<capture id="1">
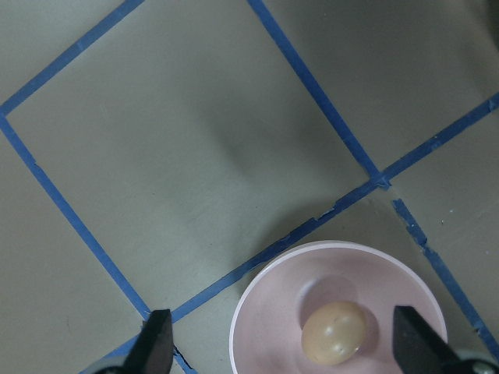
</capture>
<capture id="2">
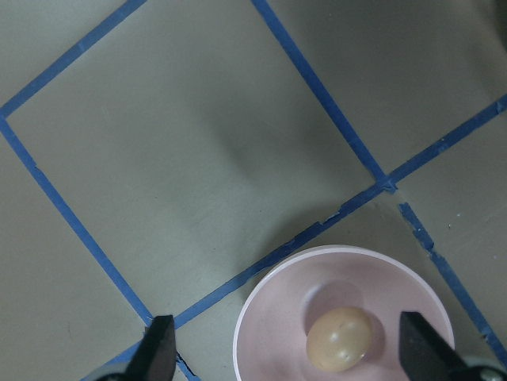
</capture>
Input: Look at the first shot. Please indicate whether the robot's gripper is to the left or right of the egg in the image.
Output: Left
